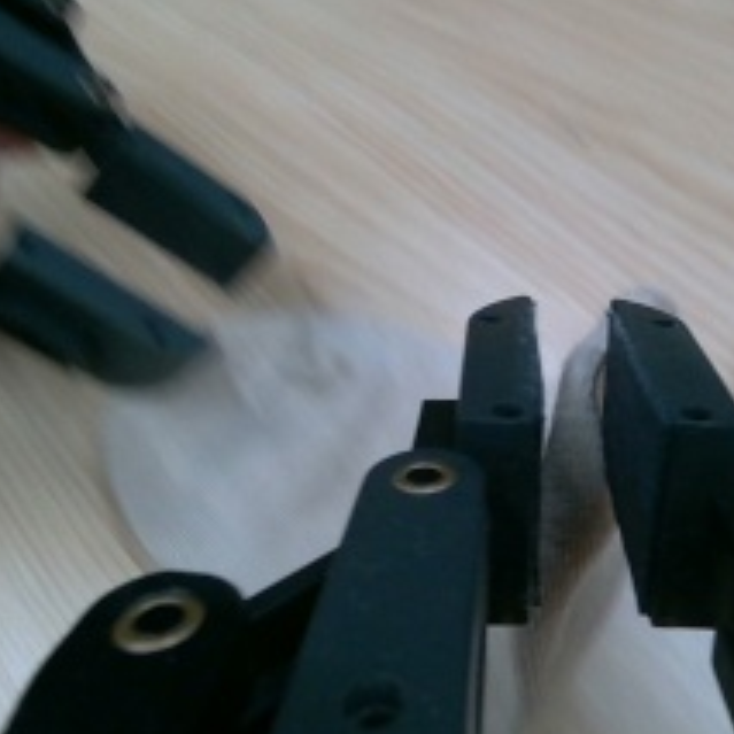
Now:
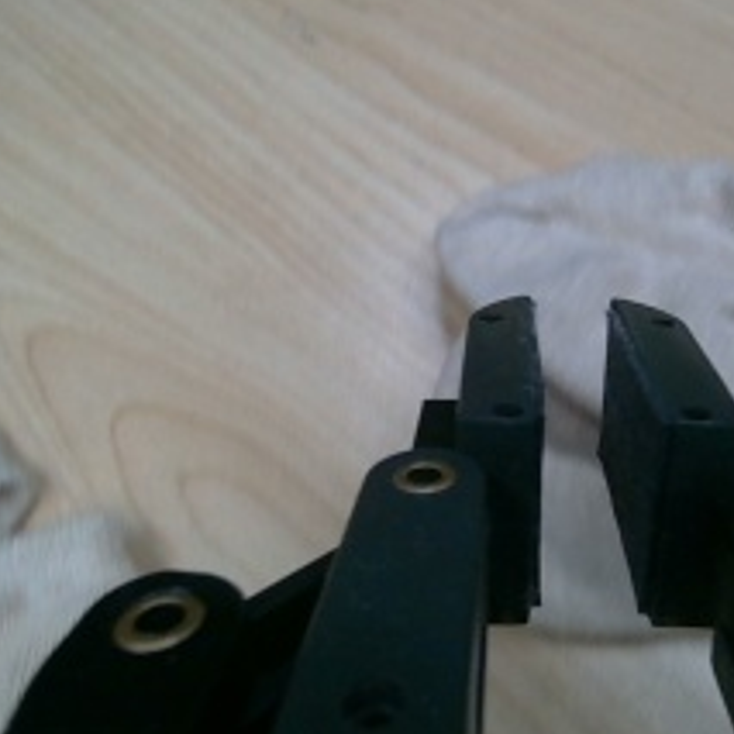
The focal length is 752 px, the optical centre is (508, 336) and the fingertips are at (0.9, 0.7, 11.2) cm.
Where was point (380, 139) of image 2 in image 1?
[652, 220]
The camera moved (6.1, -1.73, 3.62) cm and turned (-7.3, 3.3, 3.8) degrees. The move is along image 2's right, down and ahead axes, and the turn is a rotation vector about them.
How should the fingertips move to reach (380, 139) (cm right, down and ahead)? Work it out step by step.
Same point in image 1: (652, 220)
Lens distortion: small
Corrected for the turn = (652, 220) rotated by (7.3, -3.3, -3.8) degrees = (600, 113)
Disparity in x = 600 − 380 = 220 px
Pixels from centre = 600 − 508 = 92 px
Depth = (focal length × move right − pixels from centre × move ahead) / disparity = (752 × 6.1 − 92 × 3.62) / 220 = (4587.2 − 333.04) / 220 = 4254.16 / 220 = 19.3 cm
Right of the camera = (x − centre x) × depth / focal length = (380 − 508) × 19.3 / 752 = -3.3 cm
Down from the camera = (y − centre y) × depth / focal length = (139 − 336) × 19.3 / 752 = -5.1 cm
From the fingertips = (right, down, depth) − fingertips = (-3.3, -5.1, 19.3) − (0.9, 0.7, 11.2) = (-4.2, -5.8, 8.1) cm
Between the fingers? no
